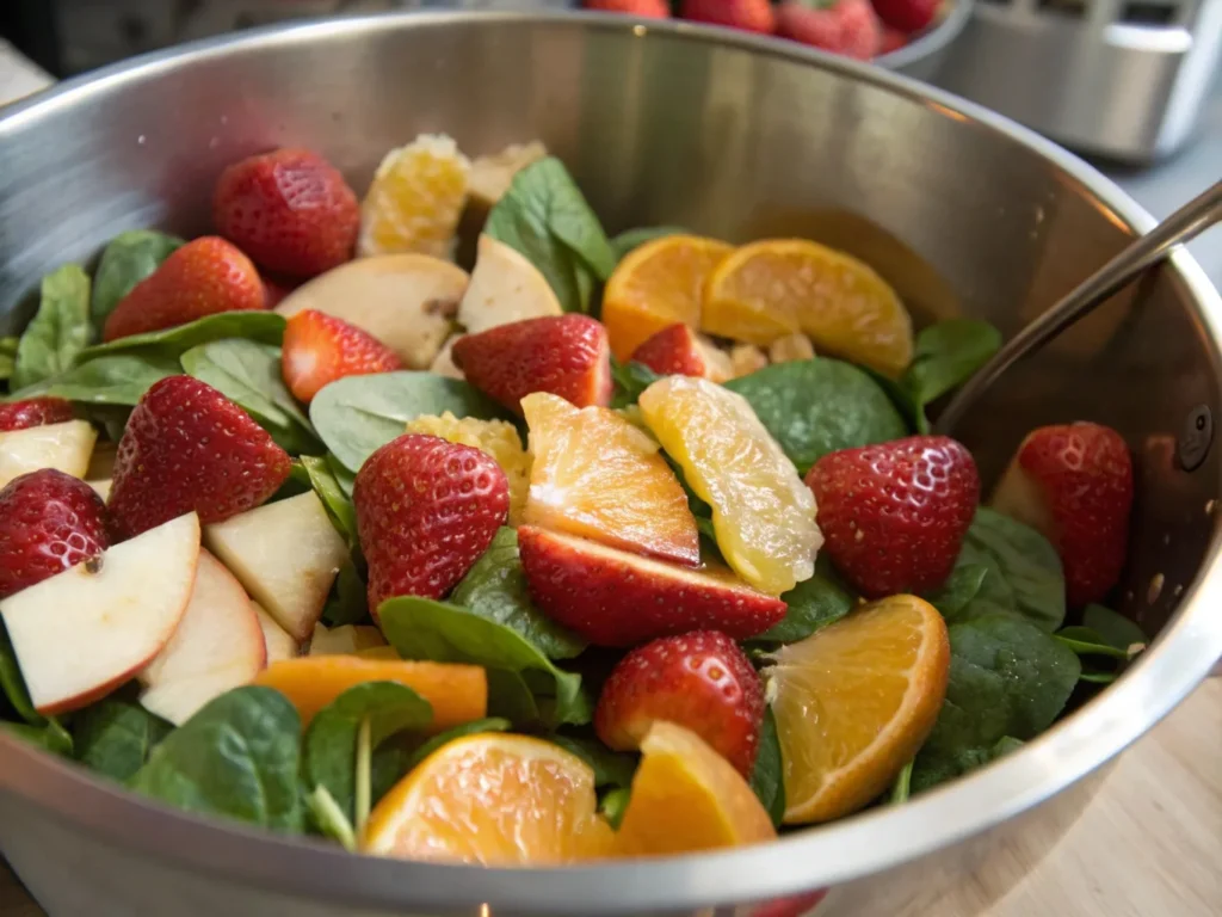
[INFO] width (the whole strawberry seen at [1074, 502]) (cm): 3.1
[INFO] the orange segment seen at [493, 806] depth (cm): 30.1
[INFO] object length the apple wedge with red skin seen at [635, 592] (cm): 5.3
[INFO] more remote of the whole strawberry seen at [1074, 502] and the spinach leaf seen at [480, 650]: whole strawberry
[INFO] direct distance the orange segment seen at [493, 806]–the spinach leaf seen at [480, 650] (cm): 3.9
